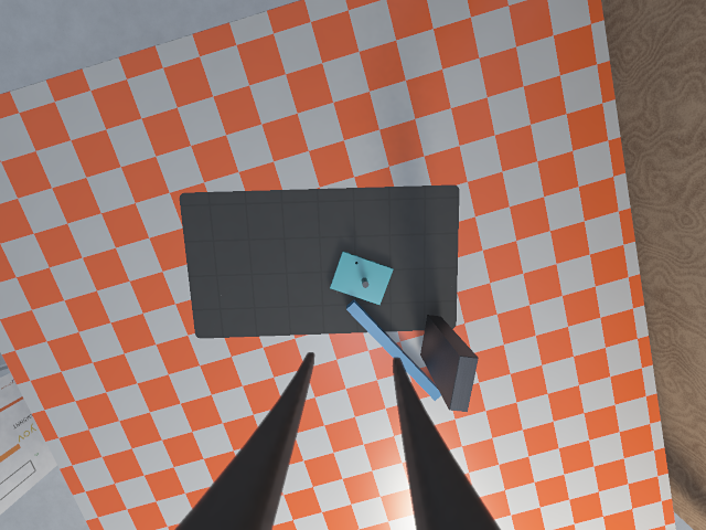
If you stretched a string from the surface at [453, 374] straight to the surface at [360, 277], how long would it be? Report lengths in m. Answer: approximately 0.180 metres
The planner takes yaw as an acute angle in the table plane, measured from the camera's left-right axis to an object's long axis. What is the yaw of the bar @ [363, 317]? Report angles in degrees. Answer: approximately 47°
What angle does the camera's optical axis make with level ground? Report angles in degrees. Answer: approximately 81°
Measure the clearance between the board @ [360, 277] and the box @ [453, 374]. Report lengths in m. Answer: approximately 0.074 metres
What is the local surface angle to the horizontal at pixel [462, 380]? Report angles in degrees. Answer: approximately 0°
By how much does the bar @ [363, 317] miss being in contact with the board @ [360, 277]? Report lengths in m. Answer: approximately 0.006 metres
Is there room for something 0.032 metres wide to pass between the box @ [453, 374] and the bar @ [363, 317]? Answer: no
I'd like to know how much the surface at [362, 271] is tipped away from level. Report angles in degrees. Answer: approximately 0°
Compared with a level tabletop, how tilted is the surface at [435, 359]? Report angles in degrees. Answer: approximately 90°
